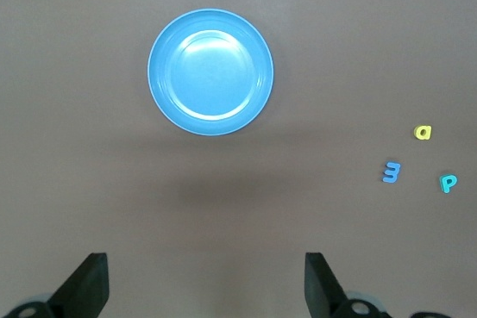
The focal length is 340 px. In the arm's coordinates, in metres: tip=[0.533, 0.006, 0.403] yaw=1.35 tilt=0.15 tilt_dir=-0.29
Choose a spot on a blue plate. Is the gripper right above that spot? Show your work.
Blue plate: pixel (210, 65)
Spot straight below the gripper: (224, 113)
Gap right in the image ≈ -0.022 m
Gap up in the image ≈ 0.078 m
Image right, in the arm's axes = (cos(yaw), sin(yaw)) = (cos(1.35), sin(1.35)) = (0.219, 0.976)
Image up, in the arm's axes = (-sin(yaw), cos(yaw)) = (-0.976, 0.219)
Move = gap right × image right + gap up × image up = -0.022 × (0.219, 0.976) + 0.078 × (-0.976, 0.219) = (-0.081, -0.004) m
New position = tip + move = (0.533, 0.006) + (-0.081, -0.004) = (0.452, 0.002) m
Distance to move = √((-0.081)² + (-0.004)²) = 0.081 m
Lined up (within 0.02 m)? 0.081 ≥ 0.02, so no
